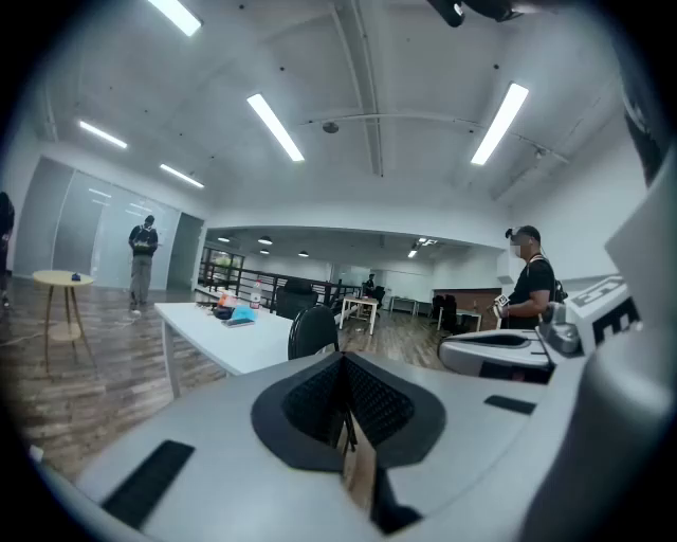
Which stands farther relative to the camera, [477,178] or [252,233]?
[252,233]

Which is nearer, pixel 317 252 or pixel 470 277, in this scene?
pixel 470 277

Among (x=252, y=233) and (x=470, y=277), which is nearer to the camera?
(x=470, y=277)

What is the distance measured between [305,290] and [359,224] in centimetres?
188.5

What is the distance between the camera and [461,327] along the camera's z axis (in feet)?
10.254

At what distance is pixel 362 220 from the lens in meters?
3.184

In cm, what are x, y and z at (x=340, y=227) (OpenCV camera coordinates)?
(-3.8, -96.8, 329.4)

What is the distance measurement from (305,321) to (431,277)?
6.476 metres

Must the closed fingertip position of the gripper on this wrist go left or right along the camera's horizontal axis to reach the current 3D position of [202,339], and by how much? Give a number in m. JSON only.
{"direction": "left", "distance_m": 0.545}

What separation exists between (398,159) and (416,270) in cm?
438.1

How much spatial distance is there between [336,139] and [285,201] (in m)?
1.937

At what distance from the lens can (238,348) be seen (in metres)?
0.504

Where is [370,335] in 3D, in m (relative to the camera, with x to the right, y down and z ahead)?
(0.658, 1.420, 3.480)

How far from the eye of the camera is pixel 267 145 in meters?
2.708

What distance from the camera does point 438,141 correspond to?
1.947 meters

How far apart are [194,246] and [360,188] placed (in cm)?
535.2

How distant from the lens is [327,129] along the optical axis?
158.8 cm

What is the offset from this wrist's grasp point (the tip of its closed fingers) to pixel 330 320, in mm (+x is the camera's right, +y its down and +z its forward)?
(-62, 175, 639)

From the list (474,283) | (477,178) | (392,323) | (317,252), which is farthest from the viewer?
(317,252)

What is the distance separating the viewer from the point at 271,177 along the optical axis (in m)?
3.784

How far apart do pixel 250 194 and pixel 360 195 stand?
320.9 centimetres

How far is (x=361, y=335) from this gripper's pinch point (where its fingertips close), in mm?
3551

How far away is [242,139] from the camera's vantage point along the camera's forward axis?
8.227 ft

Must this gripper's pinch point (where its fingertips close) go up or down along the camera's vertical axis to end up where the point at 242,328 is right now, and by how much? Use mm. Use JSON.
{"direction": "down", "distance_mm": 225}

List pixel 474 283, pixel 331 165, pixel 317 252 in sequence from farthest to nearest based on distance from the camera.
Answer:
1. pixel 317 252
2. pixel 474 283
3. pixel 331 165

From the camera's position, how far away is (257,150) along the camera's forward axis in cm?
286.5

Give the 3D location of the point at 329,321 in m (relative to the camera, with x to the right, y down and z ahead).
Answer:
(-0.059, 0.231, 0.741)
